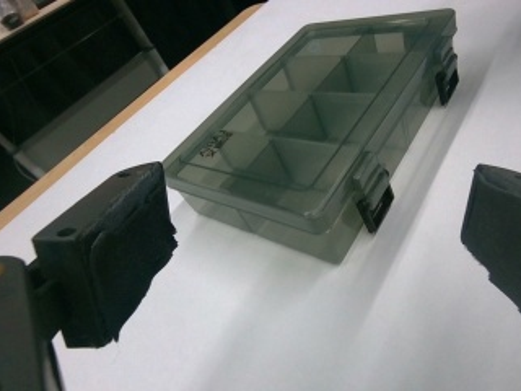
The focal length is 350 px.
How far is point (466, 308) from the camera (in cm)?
15.3
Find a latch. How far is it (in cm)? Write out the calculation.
Location: (372, 175)
Endpoints: (366, 152), (379, 226)
Apparent size = √((379 − 366)² + (226 − 152)²) = 75 px
True size ≈ 4.2 cm
Distance = focal length × true size ÷ apparent size = 350 × 4.2 ÷ 75 = 19.6 cm
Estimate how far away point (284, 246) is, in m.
0.21
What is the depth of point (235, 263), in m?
0.22
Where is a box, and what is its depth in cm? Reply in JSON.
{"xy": [280, 168], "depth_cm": 19.2}
